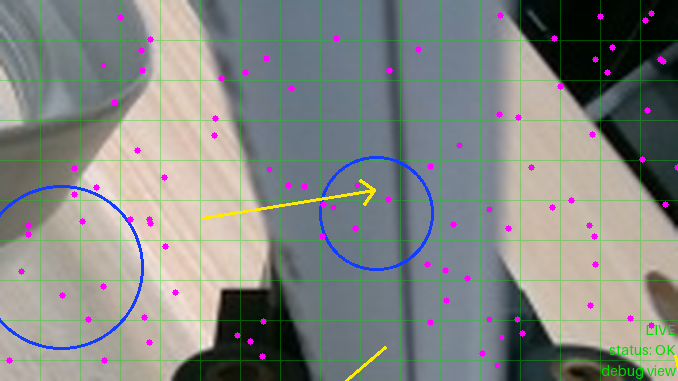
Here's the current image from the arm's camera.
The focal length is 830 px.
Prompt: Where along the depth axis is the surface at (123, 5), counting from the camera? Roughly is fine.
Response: about 6 in

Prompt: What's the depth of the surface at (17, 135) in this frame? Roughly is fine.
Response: about 4 in

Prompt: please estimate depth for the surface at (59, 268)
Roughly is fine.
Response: about 9 in

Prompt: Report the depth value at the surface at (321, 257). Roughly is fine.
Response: about 2 in

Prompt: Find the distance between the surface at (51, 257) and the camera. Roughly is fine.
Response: about 9 in

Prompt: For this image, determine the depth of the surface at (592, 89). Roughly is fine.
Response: about 72 in

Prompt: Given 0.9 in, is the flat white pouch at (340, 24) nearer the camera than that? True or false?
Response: false

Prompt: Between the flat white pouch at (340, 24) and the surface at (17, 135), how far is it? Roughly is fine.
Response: about 3 in

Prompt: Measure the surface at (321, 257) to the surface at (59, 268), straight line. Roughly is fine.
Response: about 8 in

